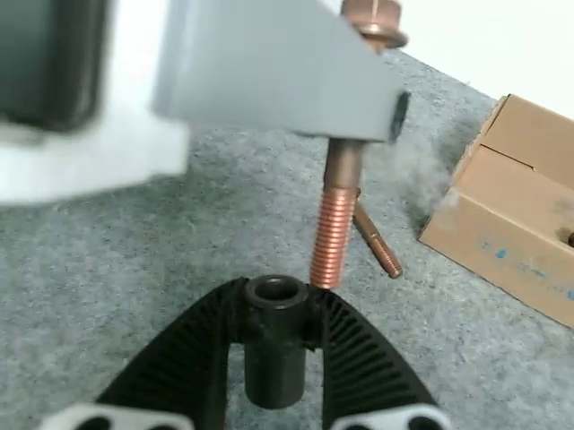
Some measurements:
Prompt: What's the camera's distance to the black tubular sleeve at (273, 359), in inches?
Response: Approximately 4 inches.

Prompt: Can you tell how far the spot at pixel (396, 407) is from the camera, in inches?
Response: Estimated at 3 inches.

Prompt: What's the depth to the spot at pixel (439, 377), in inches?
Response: 8 inches, roughly.

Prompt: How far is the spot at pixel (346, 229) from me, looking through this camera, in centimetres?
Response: Roughly 11 centimetres from the viewpoint.

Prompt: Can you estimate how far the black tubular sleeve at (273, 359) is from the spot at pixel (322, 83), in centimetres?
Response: That's roughly 8 centimetres.

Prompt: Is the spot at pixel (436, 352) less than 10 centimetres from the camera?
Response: No.

